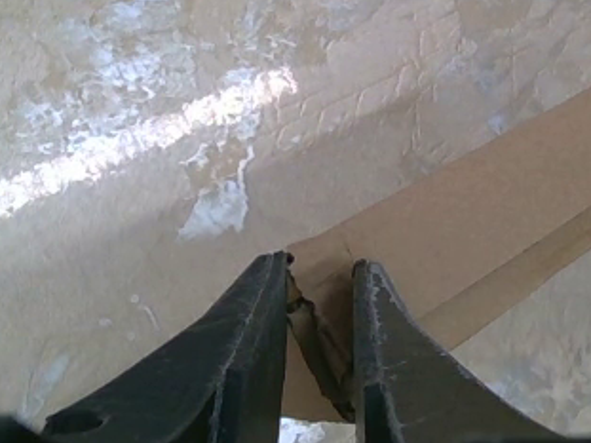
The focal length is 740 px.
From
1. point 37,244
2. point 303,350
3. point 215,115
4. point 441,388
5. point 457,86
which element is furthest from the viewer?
point 457,86

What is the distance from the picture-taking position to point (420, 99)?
0.260 m

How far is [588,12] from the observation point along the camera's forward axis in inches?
11.67

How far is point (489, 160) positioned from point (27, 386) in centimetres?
13.2

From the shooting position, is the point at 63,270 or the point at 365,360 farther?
the point at 63,270

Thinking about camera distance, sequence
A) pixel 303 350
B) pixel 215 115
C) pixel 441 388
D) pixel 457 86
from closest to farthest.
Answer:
1. pixel 441 388
2. pixel 303 350
3. pixel 215 115
4. pixel 457 86

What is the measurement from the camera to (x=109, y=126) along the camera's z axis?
8.65 inches

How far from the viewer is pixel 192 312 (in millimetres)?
221

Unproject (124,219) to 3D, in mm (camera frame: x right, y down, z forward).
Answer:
(-49, -1, 218)

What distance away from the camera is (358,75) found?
0.828 feet

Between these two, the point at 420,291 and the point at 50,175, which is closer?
the point at 420,291

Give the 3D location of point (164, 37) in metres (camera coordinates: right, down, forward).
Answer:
(-0.040, -0.057, 0.229)

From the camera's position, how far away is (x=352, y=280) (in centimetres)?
14.6

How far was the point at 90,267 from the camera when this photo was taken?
21.3 centimetres

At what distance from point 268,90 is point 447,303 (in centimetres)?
11.1

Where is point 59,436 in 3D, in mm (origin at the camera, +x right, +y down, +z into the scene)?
(-21, 20, 72)

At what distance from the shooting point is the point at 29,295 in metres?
0.207

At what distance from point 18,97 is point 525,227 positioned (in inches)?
5.62

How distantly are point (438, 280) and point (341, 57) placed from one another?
0.119 m

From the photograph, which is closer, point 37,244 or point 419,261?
point 419,261

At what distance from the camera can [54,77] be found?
0.710 feet

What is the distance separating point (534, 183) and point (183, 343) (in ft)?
0.322

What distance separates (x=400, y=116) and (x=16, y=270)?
0.131 m
